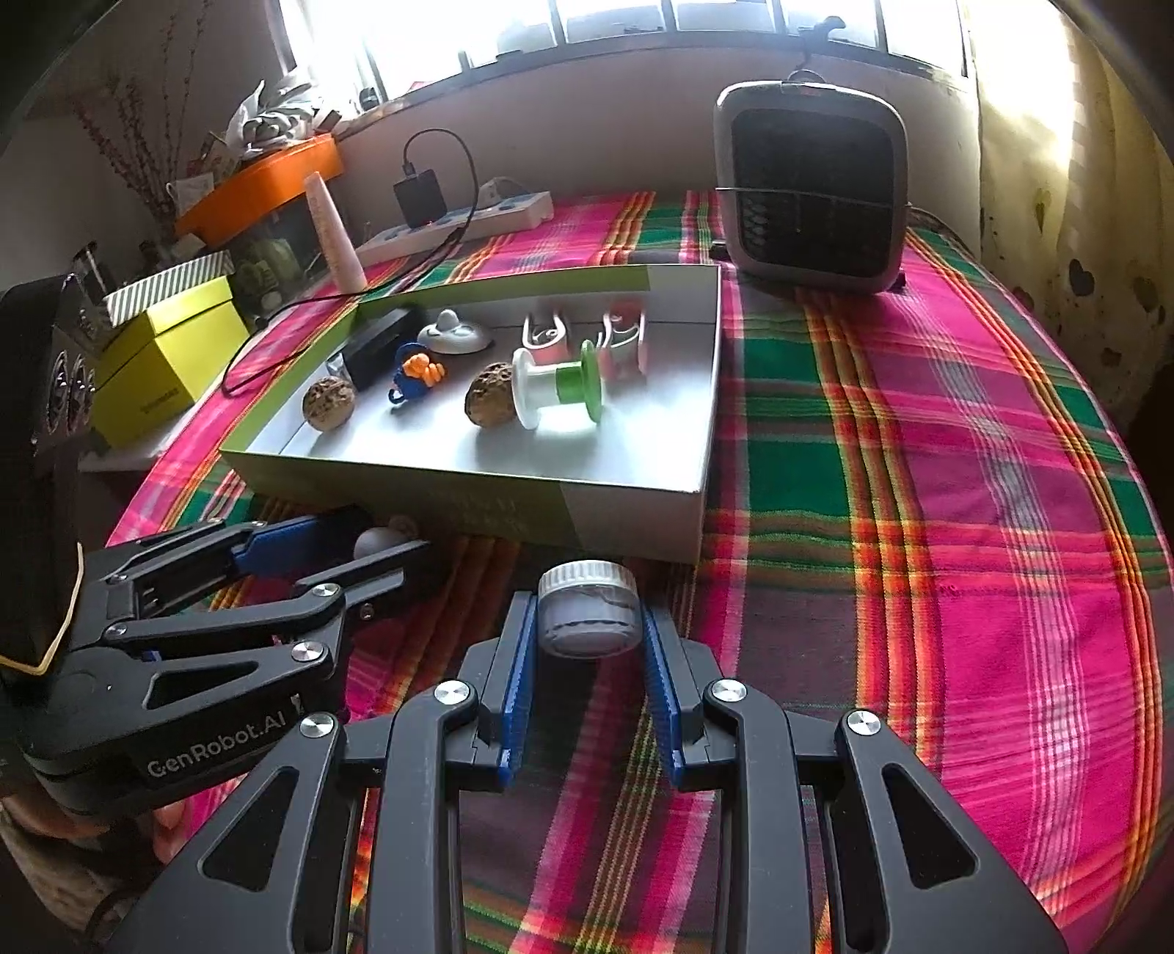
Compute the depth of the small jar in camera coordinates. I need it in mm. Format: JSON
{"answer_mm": 106}
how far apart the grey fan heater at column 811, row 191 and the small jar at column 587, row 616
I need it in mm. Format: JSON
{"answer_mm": 245}
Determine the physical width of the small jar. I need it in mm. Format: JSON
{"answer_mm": 26}
